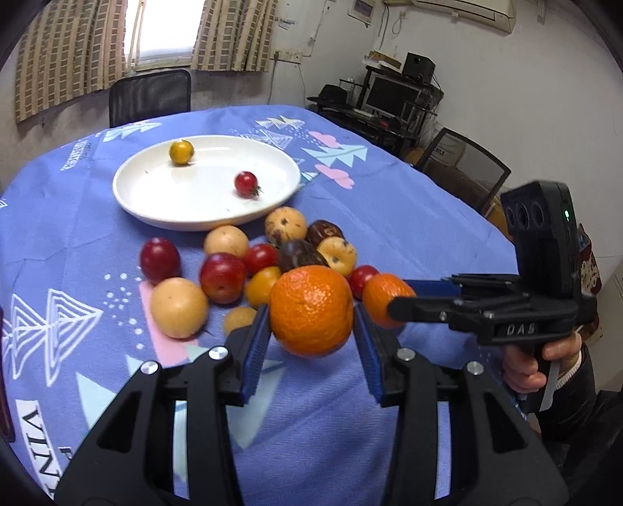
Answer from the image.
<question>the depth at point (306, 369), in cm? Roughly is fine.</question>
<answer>Around 15 centimetres.</answer>
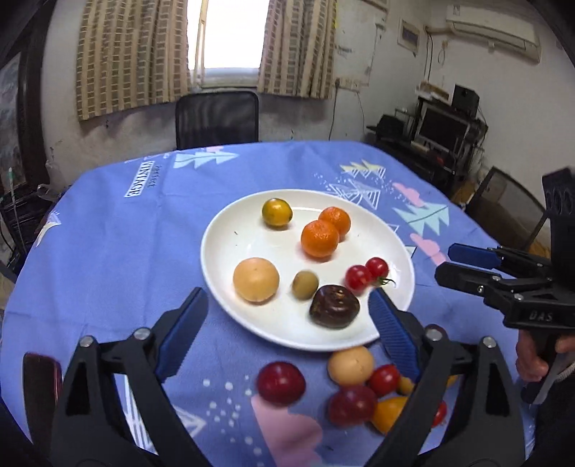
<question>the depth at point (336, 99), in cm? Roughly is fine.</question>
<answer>Around 132 centimetres.</answer>
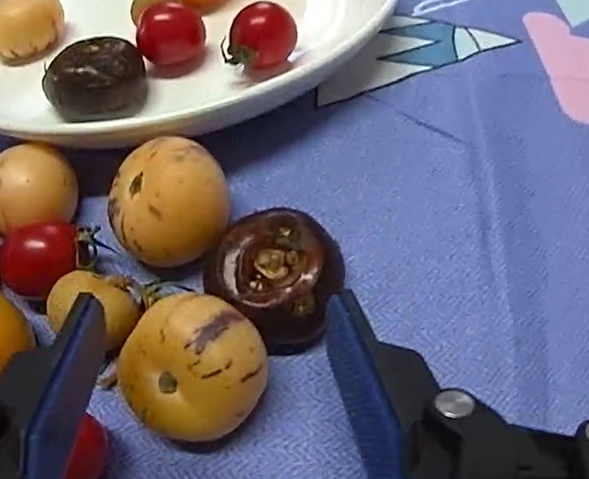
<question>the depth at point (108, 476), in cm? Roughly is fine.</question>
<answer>Around 14 centimetres.</answer>
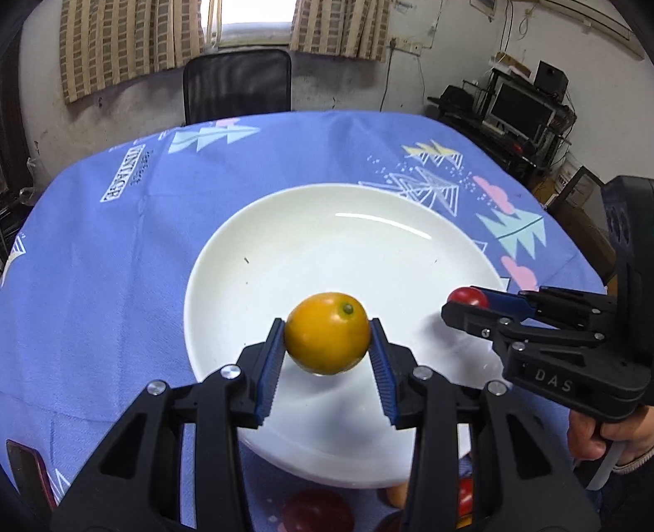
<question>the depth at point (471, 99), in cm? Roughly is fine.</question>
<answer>Around 105 centimetres.</answer>
